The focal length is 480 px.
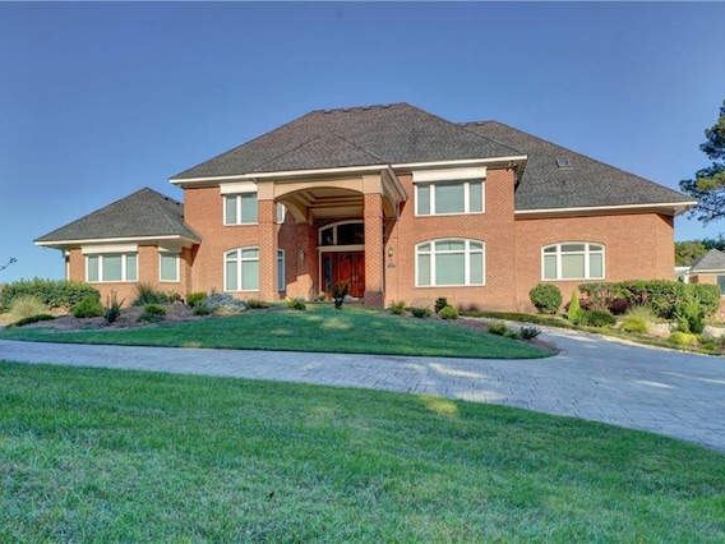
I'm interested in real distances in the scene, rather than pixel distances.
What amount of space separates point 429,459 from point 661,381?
23.1ft

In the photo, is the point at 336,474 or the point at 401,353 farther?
the point at 401,353

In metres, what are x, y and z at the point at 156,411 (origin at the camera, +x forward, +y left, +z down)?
(4.43, 1.89, 1.28)

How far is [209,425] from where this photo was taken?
4101 millimetres

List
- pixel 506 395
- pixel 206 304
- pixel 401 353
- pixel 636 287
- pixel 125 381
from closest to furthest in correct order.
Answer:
1. pixel 125 381
2. pixel 506 395
3. pixel 401 353
4. pixel 206 304
5. pixel 636 287

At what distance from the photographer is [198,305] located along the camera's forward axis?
16045 millimetres

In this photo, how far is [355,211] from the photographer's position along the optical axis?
900 inches

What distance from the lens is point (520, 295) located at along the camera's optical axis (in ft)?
74.0

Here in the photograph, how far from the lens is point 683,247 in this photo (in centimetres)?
4503

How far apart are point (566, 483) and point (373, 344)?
7837 millimetres

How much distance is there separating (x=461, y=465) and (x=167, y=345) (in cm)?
889

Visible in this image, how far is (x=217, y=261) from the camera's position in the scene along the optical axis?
23.7 metres

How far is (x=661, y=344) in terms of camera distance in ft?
48.4

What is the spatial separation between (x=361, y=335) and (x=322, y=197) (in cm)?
1110

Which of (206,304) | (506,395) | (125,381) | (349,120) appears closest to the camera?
(125,381)

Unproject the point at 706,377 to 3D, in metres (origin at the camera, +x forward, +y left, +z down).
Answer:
(9.52, -6.80, 2.08)

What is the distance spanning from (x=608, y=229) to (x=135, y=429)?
22191mm

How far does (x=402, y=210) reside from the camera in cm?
2177

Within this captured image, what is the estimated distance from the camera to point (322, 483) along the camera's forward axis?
2961mm

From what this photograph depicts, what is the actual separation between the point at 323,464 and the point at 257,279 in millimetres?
20491

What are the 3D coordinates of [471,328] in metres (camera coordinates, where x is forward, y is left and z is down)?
(14.35, -3.25, 1.69)

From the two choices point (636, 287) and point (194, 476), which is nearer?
point (194, 476)

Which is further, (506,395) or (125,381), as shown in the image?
(506,395)
